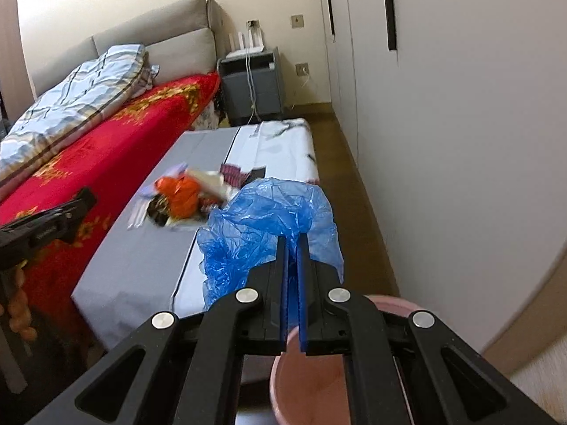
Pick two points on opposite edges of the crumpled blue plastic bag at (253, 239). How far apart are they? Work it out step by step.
True span ≈ 7.1 cm
Endpoints: (199, 250), (335, 223)
Span in pixels = √((335 − 199)² + (250 − 223)²) = 139 px
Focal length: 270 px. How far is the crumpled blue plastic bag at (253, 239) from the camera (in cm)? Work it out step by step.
Depth = focal length × true span / span in pixels = 270 × 7.1 / 139 = 13.8 cm
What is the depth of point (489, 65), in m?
0.203
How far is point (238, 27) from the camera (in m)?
1.579
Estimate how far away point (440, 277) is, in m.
0.366
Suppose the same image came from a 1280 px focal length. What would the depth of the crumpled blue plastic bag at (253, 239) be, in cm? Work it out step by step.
Depth = focal length × true span / span in pixels = 1280 × 7.1 / 139 = 65.4 cm
